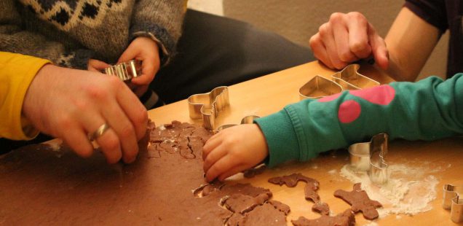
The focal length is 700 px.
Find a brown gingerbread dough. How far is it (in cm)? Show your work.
Location: (359, 201)
Endpoints: (338, 189), (378, 214)
Span in the image = √((378 − 338)² + (214 − 189)²) = 47 px
Actual span ≈ 5.8 cm
Distance from the camera = focal length × actual span / span in the image = 700 × 5.8 / 47 = 86.4 cm
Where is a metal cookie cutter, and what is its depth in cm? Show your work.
Location: (371, 158)
Endpoints: (367, 142), (378, 184)
Span in the image = √((378 − 367)² + (184 − 142)²) = 43 px
Actual span ≈ 5.7 cm
Distance from the camera = focal length × actual span / span in the image = 700 × 5.7 / 43 = 92.8 cm
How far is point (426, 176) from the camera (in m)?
0.900
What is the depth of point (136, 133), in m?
0.954
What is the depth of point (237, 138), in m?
0.932
